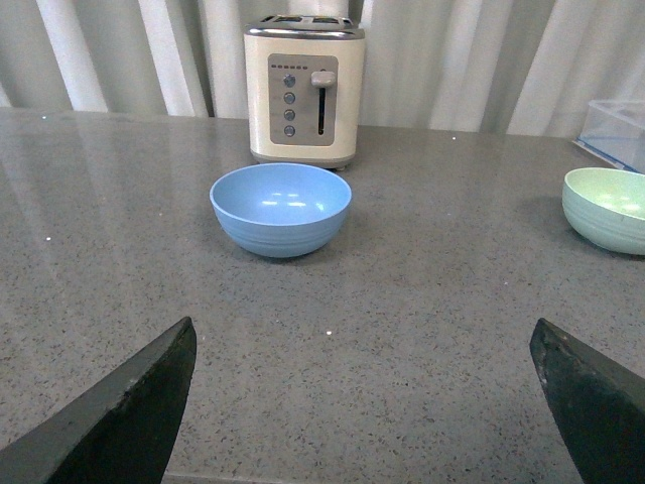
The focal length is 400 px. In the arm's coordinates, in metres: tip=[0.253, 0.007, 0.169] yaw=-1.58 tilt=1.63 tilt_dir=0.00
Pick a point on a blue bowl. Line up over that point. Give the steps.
Blue bowl: pixel (278, 209)
Going straight down, the gripper lands: below the image
Offset right in the image ≈ -0.054 m
Offset up in the image ≈ 0.329 m
Image right, in the arm's axes = (cos(yaw), sin(yaw)) = (cos(-1.58), sin(-1.58)) = (-0.009, -1.000)
Image up, in the arm's axes = (-sin(yaw), cos(yaw)) = (1.000, -0.009)
Move = offset right * image right + offset up * image up = -0.054 * (-0.009, -1.000) + 0.329 * (1.000, -0.009) = (0.329, 0.051) m
Goal = tip + move = (0.253, 0.007) + (0.329, 0.051) = (0.582, 0.058) m
Length of the move = sqrt(0.329^2 + 0.051^2) = 0.333 m
Lined up before moving (within 0.02 m)? 0.333 >= 0.02, so no
